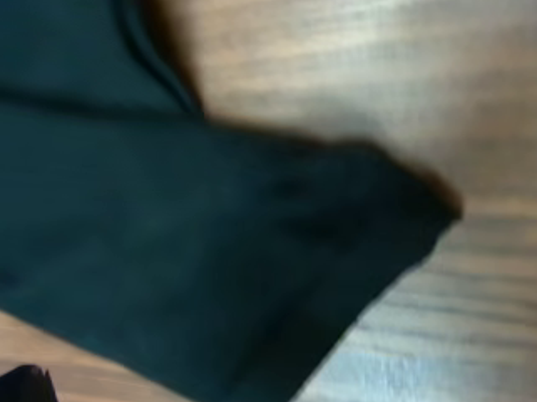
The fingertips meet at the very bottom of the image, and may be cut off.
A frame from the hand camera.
**Question:** Lining up with the black fabric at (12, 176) — what's the left/right and up/down move for the gripper (millimeters)? Roughly is fine. Just the number. Positive means right and up.
**Answer:** (-101, +0)

**Question:** how far is the black fabric in front of gripper along the direction its pointing
In millimeters, please. Roughly is fine. Just the number.
**Answer:** 99

